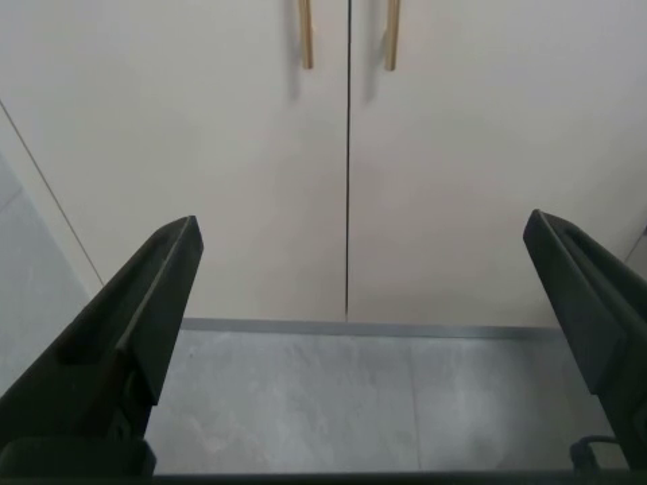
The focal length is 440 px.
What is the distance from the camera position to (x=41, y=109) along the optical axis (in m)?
0.479

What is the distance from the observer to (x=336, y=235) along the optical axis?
1.935 feet

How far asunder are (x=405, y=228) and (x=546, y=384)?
1.327ft

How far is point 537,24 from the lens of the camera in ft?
1.278

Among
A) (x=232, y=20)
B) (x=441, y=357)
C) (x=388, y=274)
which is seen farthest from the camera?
(x=441, y=357)

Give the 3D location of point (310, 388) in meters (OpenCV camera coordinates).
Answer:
(-0.020, 0.246, 0.741)

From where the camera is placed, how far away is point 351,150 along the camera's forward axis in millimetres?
494

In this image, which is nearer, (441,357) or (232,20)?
(232,20)

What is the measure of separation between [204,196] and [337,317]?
299 millimetres

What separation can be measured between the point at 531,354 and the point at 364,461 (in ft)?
1.144

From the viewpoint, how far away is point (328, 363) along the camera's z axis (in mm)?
770

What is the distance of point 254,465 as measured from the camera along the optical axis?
65.9cm

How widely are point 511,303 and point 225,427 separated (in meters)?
0.489

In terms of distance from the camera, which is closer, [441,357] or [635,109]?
[635,109]

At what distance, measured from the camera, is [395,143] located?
485 millimetres

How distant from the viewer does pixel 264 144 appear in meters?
0.496

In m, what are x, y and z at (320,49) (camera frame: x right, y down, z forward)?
(-0.003, -0.182, 0.417)
